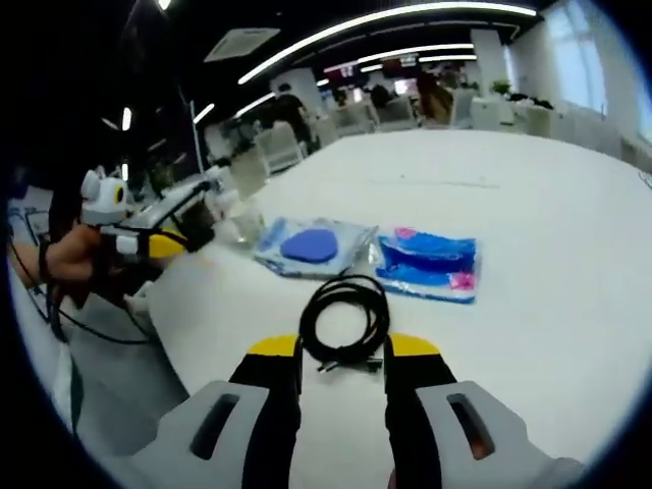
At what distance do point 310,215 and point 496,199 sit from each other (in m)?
0.382

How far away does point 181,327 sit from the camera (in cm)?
28.0

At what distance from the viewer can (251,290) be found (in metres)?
0.314

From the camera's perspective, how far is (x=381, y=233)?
1.106ft

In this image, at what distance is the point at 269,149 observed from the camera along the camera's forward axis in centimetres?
231.7

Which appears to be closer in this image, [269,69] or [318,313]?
[318,313]

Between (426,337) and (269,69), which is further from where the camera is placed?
(269,69)

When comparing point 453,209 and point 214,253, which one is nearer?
point 453,209

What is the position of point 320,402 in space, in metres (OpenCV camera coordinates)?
(-0.014, 0.152, 0.158)

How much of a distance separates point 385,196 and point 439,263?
23.6cm

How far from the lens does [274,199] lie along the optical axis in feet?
2.020

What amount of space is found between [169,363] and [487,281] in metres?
0.460

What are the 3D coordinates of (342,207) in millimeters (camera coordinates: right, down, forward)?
(15, -66, 447)

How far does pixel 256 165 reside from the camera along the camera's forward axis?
11.732 ft

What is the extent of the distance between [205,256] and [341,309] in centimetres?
39.5

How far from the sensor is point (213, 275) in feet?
1.248

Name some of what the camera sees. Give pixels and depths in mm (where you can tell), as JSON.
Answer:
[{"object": "cable", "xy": [346, 316]}, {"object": "bottle", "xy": [239, 219], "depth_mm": 374}, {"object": "pouch", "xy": [311, 245], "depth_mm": 348}]

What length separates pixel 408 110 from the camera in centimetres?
204.1
